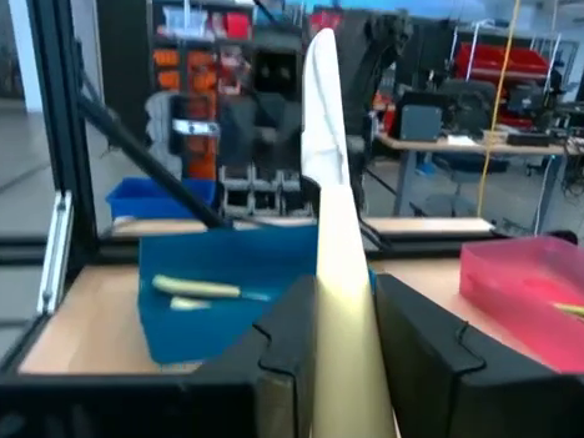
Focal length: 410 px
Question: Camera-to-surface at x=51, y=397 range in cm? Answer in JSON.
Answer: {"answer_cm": 3.6}

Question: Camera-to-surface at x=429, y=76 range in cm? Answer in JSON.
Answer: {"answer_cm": 449.6}

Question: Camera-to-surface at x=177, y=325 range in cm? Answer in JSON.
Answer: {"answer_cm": 39.1}

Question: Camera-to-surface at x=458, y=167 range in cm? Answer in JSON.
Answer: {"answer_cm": 303.8}

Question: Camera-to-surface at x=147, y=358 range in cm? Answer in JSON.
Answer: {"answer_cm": 40.4}

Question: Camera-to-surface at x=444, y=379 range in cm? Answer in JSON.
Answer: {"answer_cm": 6.2}

